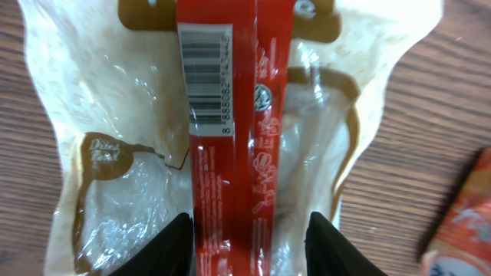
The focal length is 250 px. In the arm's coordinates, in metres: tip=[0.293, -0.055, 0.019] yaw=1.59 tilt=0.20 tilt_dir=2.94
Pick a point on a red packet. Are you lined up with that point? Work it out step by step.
Red packet: at (457, 255)
Where the gripper would land: (243, 226)
Offset right in the picture: about 0.101 m
Offset up in the picture: about -0.024 m
Picture right, in the arm's axes = (cos(yaw), sin(yaw)) = (cos(1.59), sin(1.59)) = (-0.019, 1.000)
Picture up, in the arm's axes = (-sin(yaw), cos(yaw)) = (-1.000, -0.019)
Move = offset right * picture right + offset up * picture up = 0.101 * (-0.019, 1.000) + (-0.024) * (-1.000, -0.019) = (0.022, 0.101) m
Target = tip + move = (0.293, -0.055) + (0.022, 0.101) = (0.315, 0.046) m
Distance to move = sqrt(0.022^2 + 0.101^2) = 0.103 m
Lined up (within 0.02 m)? 0.103 >= 0.02, so no
